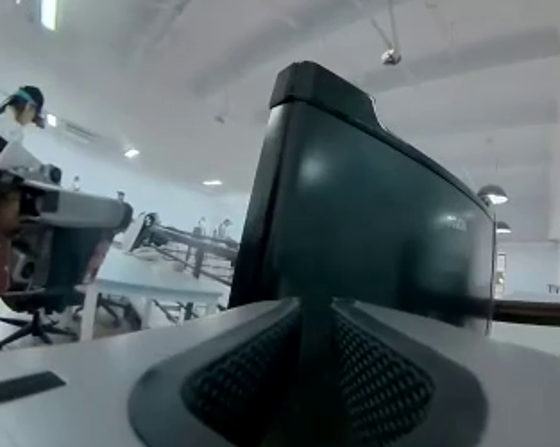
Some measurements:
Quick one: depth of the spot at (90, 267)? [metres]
0.28 metres
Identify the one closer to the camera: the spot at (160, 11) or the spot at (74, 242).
The spot at (74, 242)
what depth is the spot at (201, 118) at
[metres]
4.88 metres
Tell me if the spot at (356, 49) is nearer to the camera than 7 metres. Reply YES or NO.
YES
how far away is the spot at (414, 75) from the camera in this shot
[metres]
3.03 metres
